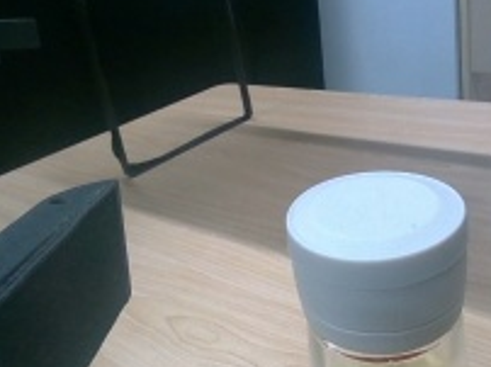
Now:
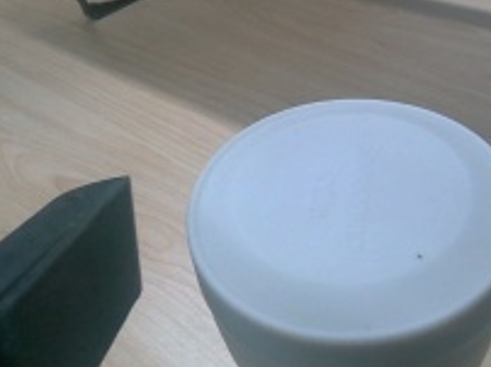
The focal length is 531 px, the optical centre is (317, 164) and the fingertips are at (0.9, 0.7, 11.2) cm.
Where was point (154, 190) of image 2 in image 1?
[199, 299]
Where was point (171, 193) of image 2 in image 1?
[214, 300]
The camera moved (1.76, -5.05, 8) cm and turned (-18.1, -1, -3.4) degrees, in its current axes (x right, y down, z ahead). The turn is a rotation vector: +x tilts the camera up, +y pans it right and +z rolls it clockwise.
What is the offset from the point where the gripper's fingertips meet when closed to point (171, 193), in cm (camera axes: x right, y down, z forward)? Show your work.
Match in image 1: (214, 300)
Lens distortion: small
Corrected for the turn = (214, 300) rotated by (18.1, 1, 3.4) degrees = (224, 123)
Shift in y = 123 - 193 = -70 px
Pixels from centre = 123 - 164 = -41 px
Depth = (focal length * move down - pixels from centre * move ahead) / shift = (531 * (-5.05) - (-41) * 8) / (-70) = (-2681.55 - (-328)) / (-70) = -2353.55 / (-70) = 33.6 cm
Right of the camera = (x - centre x) * depth / focal length = (171 - 317) * 33.6 / 531 = -9.2 cm
Down from the camera = (y - centre y) * depth / focal length = (193 - 164) * 33.6 / 531 = 1.8 cm
Offset = (right, down, depth) - fingertips = (-9.2, 1.8, 33.6) - (0.9, 0.7, 11.2) = (-10.1, 1.1, 22.4) cm
Would the fingertips close on that exact spot? no
